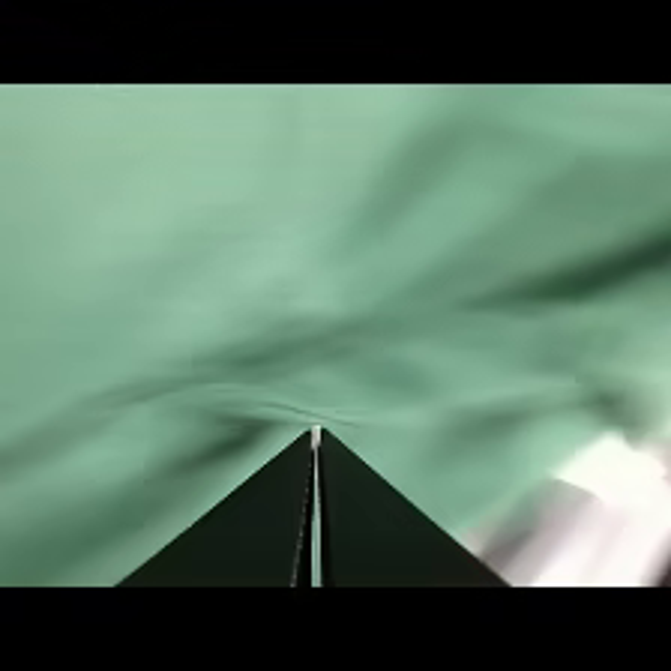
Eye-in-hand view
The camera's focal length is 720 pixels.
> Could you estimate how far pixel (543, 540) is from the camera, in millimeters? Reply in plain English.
From where the picture was taken, pixel (543, 540) is about 404 mm away.
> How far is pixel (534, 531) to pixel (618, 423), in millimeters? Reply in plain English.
Pixel (534, 531) and pixel (618, 423) are 89 mm apart.
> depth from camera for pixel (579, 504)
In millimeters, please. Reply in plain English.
The camera is separated from pixel (579, 504) by 426 mm.
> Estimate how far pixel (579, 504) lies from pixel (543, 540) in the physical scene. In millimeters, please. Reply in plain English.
Measured in 3D, the distance from pixel (543, 540) to pixel (579, 504) is 39 mm.
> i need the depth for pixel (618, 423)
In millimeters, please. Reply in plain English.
Pixel (618, 423) appears at a camera distance of 429 mm.
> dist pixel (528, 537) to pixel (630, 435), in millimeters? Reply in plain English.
A string stretched from pixel (528, 537) to pixel (630, 435) would measure 106 mm.
